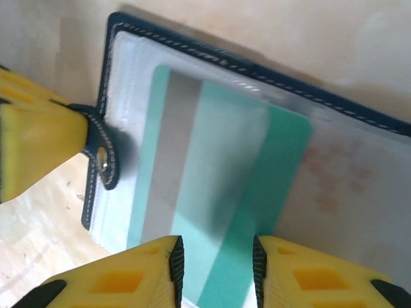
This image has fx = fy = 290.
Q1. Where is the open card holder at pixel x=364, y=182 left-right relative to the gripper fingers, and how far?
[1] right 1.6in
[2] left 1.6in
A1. 1

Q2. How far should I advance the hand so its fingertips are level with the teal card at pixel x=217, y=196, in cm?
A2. 1.2cm

